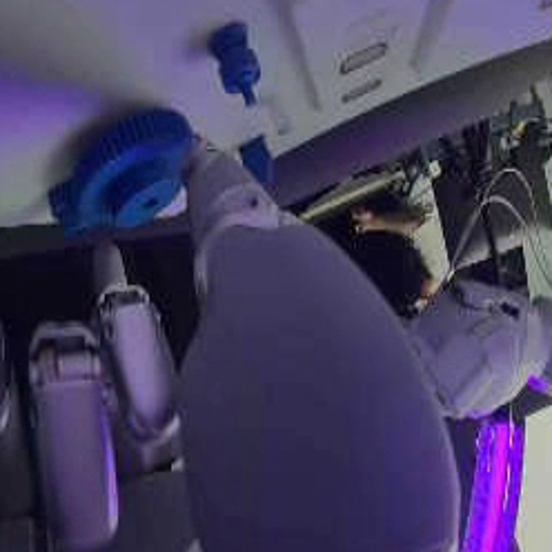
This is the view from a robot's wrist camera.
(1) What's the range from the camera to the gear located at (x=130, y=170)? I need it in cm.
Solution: In this image, the depth of the gear located at (x=130, y=170) is roughly 10.4 cm.
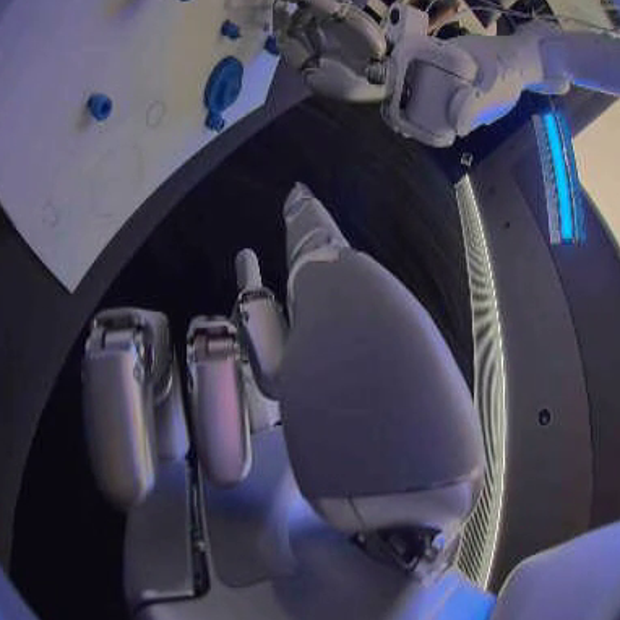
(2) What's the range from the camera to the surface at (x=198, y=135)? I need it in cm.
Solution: In this image, the depth of the surface at (x=198, y=135) is roughly 22.7 cm.
